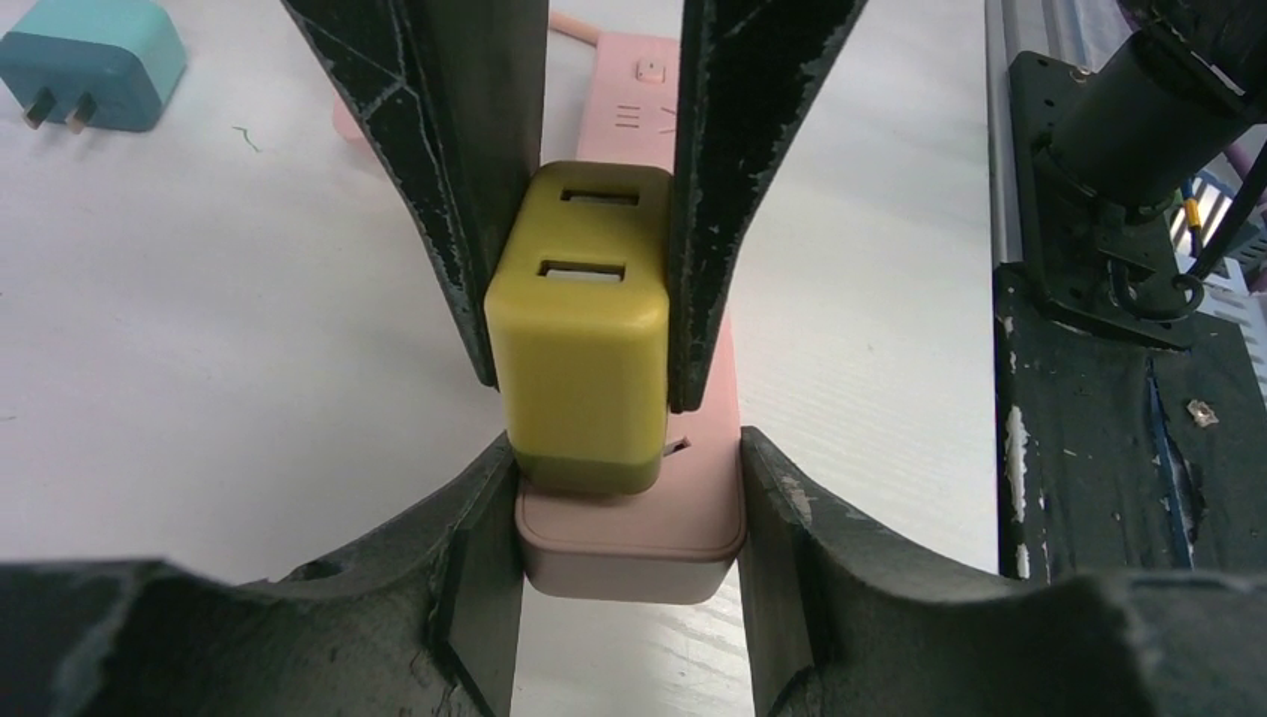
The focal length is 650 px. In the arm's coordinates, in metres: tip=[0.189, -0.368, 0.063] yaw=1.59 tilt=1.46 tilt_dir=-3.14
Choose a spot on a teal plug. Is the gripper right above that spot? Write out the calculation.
Teal plug: pixel (90, 51)
Spot straight below the gripper: (635, 440)
Error right in the image ≈ -0.186 m
Error up in the image ≈ 0.146 m
Image right, in the arm's axes = (cos(yaw), sin(yaw)) = (cos(1.59), sin(1.59)) = (-0.019, 1.000)
Image up, in the arm's axes = (-sin(yaw), cos(yaw)) = (-1.000, -0.019)
Move = error right × image right + error up × image up = -0.186 × (-0.019, 1.000) + 0.146 × (-1.000, -0.019) = (-0.142, -0.189) m
Target = tip + move = (0.189, -0.368) + (-0.142, -0.189) = (0.047, -0.557) m
Length of the move = √((-0.142)² + (-0.189)²) = 0.236 m
Lined up (within 0.02 m)? 0.236 ≥ 0.02, so no
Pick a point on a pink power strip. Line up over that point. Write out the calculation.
Pink power strip: pixel (640, 548)
Spot straight below the gripper: (635, 440)
Error right in the image ≈ -0.002 m
Error up in the image ≈ -0.032 m
Image right, in the arm's axes = (cos(yaw), sin(yaw)) = (cos(1.59), sin(1.59)) = (-0.019, 1.000)
Image up, in the arm's axes = (-sin(yaw), cos(yaw)) = (-1.000, -0.019)
Move = error right × image right + error up × image up = -0.002 × (-0.019, 1.000) + (-0.032) × (-1.000, -0.019) = (0.032, -0.001) m
Target = tip + move = (0.189, -0.368) + (0.032, -0.001) = (0.221, -0.369) m
Length of the move = √(0.032² + (-0.001)²) = 0.032 m
Lined up to begin with (within 0.02 m)? 0.032 ≥ 0.02, so no
